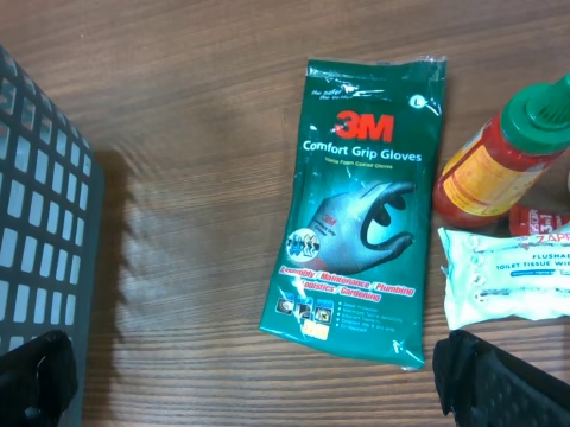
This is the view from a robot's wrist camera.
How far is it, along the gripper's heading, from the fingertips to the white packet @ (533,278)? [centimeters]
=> About 17.5 centimeters, forward only.
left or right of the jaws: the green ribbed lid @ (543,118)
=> For the green ribbed lid @ (543,118), it's right.
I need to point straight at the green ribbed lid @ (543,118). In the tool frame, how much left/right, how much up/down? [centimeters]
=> Shift 15.7 centimeters right and 2.7 centimeters up.
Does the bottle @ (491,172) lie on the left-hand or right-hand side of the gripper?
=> Easy: right.
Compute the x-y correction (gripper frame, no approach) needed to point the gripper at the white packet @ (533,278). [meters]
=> Shift 0.212 meters right and 0.103 meters down.
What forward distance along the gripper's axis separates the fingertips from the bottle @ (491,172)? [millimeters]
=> 175 millimeters in the pointing direction.
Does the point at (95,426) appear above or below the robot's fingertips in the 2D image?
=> In the 2D image, the point at (95,426) is below the robot's fingertips.
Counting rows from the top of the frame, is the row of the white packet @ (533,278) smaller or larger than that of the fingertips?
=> The row number is smaller for the white packet @ (533,278).
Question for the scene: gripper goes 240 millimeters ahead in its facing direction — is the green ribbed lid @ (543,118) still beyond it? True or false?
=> False
